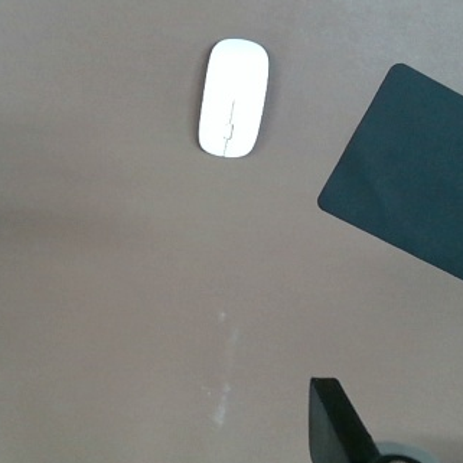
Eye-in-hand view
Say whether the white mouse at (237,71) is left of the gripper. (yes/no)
no
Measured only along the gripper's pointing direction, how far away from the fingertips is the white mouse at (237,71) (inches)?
14.6
